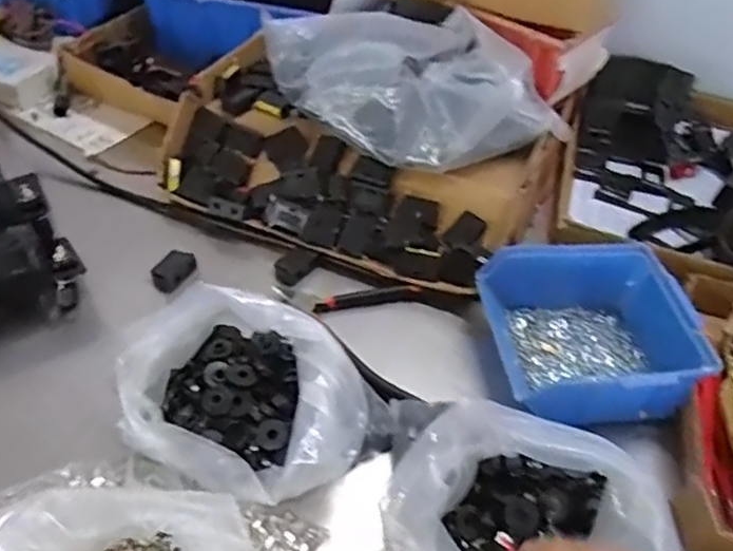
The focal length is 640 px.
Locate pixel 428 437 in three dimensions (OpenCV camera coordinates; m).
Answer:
(0.033, 0.087, 0.344)

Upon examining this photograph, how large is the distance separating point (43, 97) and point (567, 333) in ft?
1.902

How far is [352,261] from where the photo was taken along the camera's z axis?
1.771 feet

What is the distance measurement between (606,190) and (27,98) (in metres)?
0.599

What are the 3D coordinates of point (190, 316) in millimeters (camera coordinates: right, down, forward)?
(-107, 25, 391)

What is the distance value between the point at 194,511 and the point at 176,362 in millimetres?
109

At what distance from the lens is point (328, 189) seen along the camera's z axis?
22.54 inches

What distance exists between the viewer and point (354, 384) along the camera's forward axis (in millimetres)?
400

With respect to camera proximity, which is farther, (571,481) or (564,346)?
(564,346)

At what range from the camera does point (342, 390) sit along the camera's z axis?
0.393 meters

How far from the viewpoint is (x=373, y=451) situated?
1.387 feet

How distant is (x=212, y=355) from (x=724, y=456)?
0.344 m

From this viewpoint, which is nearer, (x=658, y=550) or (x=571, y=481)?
(x=658, y=550)

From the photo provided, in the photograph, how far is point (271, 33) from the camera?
0.523 metres

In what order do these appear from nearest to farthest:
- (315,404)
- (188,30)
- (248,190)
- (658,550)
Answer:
(658,550) < (315,404) < (248,190) < (188,30)

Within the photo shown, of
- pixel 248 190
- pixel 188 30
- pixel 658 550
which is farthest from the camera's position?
pixel 188 30

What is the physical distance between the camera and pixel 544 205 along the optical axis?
2.022ft

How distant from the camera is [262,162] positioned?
583 mm

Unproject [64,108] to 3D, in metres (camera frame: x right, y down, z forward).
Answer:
(-0.322, -0.179, 0.689)

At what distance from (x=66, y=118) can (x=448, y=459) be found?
1.814ft

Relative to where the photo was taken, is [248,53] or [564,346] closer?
[564,346]

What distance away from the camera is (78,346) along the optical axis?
51.4 centimetres

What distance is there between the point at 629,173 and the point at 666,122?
0.215 ft
